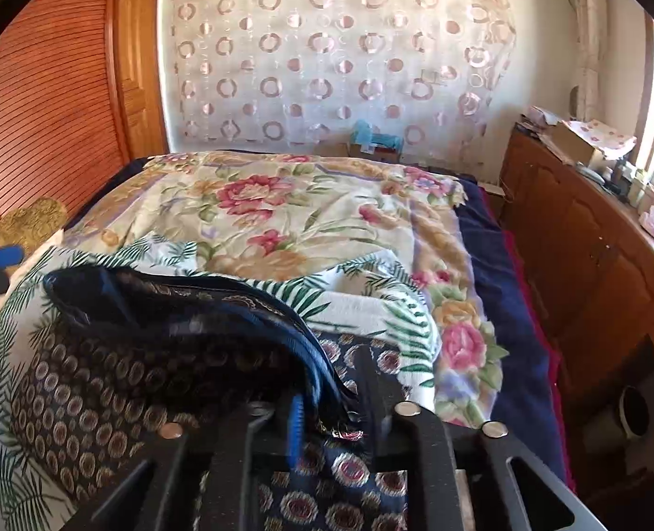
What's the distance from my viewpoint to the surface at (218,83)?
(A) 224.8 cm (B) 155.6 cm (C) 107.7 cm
B
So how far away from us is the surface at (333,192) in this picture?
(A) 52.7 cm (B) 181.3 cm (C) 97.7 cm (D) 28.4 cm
C
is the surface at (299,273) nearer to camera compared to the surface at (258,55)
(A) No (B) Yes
B
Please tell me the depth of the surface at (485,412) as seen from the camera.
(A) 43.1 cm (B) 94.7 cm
A
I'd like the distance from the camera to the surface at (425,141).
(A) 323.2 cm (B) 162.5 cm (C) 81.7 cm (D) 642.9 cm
B
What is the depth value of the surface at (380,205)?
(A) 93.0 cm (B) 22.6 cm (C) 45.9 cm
A
